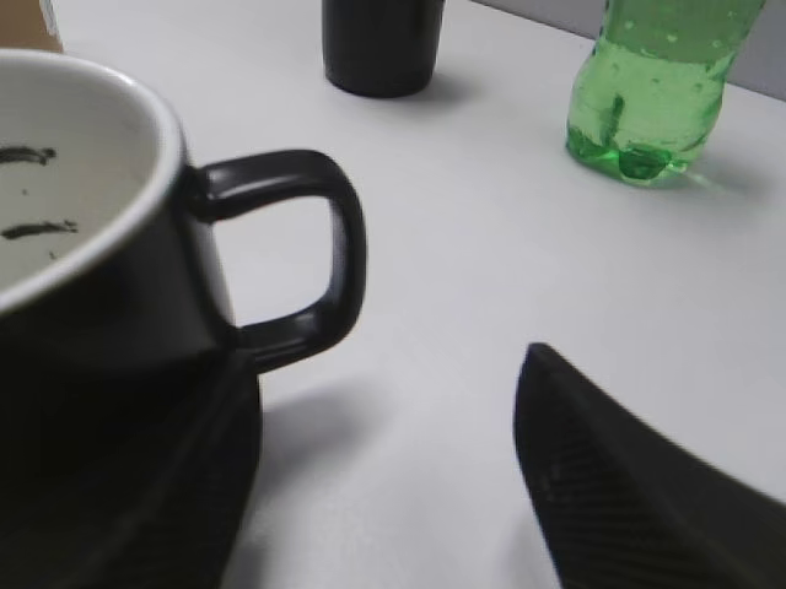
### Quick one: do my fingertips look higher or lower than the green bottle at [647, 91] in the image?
lower

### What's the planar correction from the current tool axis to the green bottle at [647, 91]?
right: 10.3cm / up: 4.0cm

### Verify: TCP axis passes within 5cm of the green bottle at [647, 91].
no

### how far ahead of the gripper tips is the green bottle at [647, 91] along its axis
14.1cm

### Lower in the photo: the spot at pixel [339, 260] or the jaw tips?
the jaw tips

